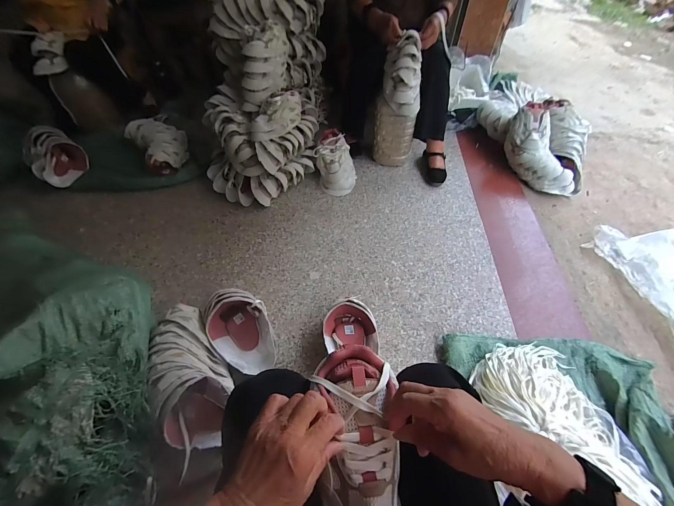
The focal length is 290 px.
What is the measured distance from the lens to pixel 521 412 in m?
0.644

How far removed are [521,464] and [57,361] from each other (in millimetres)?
712

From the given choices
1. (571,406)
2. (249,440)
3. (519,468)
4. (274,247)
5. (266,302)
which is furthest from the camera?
(274,247)

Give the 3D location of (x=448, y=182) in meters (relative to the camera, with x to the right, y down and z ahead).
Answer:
(0.508, -0.321, 1.325)

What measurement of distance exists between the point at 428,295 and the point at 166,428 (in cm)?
78.8

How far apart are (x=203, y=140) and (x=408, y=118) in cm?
105.0

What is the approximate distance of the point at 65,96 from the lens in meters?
1.454

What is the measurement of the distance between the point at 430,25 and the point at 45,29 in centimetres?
184.3

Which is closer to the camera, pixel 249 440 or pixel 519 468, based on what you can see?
pixel 519 468

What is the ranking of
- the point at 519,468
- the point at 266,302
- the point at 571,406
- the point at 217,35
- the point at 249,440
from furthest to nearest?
the point at 217,35, the point at 266,302, the point at 571,406, the point at 249,440, the point at 519,468

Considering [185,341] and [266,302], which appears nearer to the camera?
[185,341]

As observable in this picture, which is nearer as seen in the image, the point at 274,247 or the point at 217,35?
the point at 274,247

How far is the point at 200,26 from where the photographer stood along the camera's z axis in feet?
5.986

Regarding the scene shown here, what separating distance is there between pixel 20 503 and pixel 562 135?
78.05 inches

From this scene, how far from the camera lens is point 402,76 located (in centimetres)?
108.4

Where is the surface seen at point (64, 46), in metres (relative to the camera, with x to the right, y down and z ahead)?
(-1.286, -0.975, 1.376)

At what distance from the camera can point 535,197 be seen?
1.293 metres

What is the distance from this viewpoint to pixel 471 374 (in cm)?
78.1

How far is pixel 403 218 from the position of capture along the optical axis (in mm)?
1180

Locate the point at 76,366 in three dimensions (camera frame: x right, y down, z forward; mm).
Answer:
(-479, 208, 536)

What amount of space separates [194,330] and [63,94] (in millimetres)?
1543

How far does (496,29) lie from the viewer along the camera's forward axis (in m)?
1.781

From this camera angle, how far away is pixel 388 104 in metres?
1.205
